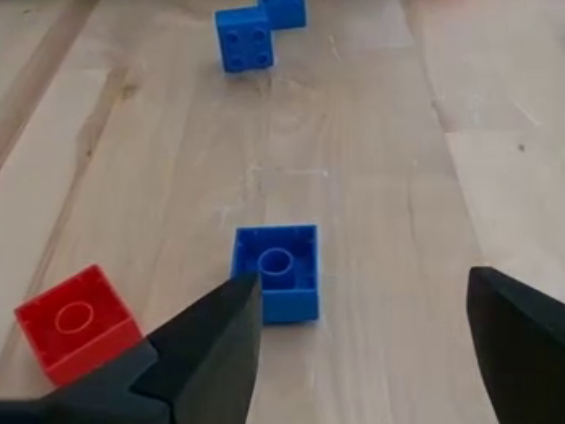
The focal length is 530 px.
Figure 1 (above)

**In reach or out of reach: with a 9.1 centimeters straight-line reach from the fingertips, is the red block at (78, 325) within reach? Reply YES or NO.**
NO

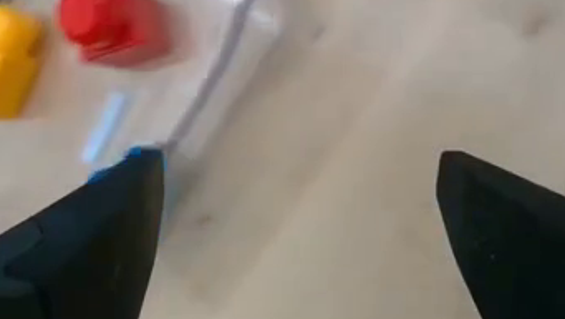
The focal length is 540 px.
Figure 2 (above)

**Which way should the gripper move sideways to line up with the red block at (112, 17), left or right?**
left

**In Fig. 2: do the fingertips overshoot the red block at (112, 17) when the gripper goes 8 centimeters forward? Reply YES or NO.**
NO

